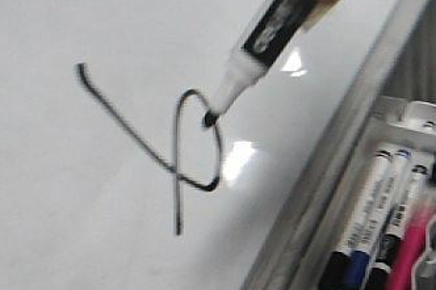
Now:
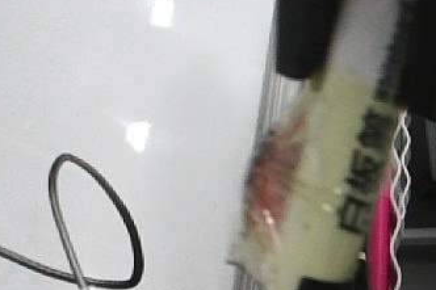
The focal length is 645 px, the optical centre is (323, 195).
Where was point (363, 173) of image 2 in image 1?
moved
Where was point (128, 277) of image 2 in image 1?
[206, 184]
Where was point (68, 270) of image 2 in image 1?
[172, 164]
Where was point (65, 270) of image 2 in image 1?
[169, 163]
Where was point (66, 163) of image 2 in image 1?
[193, 95]
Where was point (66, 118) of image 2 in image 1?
[199, 67]
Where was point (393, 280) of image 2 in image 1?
out of view
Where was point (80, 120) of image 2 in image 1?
[209, 71]
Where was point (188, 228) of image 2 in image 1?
[259, 169]
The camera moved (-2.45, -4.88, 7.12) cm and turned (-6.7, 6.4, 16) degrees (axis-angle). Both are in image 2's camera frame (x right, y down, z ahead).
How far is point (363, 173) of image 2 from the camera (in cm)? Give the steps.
Same point in image 1: it moved, so can't triangulate
Estimated depth ≈ 11.2 cm
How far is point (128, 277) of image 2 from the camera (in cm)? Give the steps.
Same point in image 1: (206, 184)
Lens distortion: small
Without the rotation = (206, 184) rotated by (6.7, -6.4, -16) degrees = (121, 152)
Disparity in y = 152 − 277 = -125 px
Pixels from centre = 152 − 195 = -43 px
Depth = (focal length × move down − pixels from centre × move ahead) ÷ disparity = (645 × (-4.88) − (-43) × 7.12) ÷ (-125) = (-3147.6 − (-306.16)) ÷ (-125) = -2841.44 ÷ (-125) = 22.7 cm
